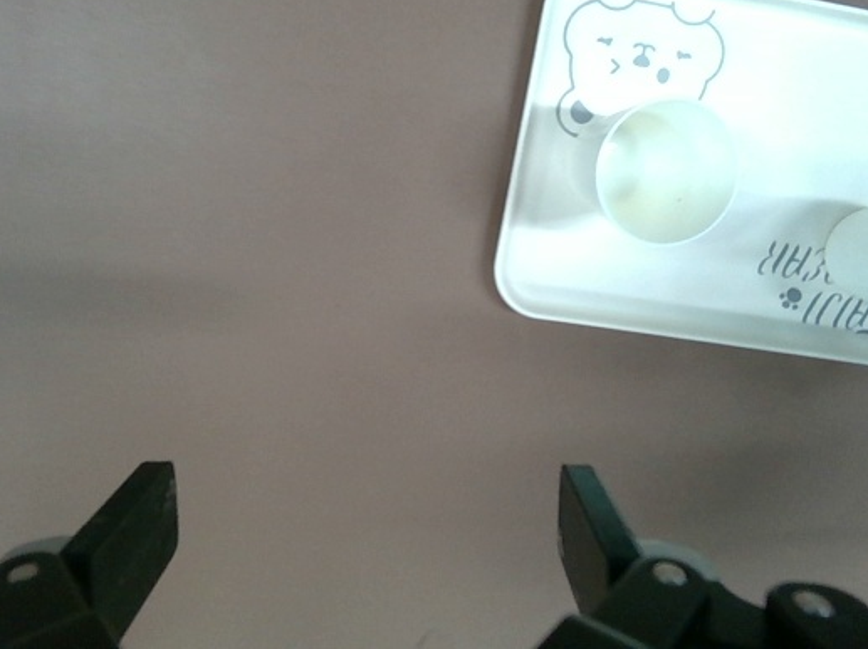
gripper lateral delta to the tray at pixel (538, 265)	right: 0.09 meters
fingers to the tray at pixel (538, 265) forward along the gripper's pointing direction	0.26 meters
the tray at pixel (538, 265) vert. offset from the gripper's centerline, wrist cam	up: 0.03 meters
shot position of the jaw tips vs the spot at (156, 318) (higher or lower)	lower
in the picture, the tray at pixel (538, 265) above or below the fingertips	above
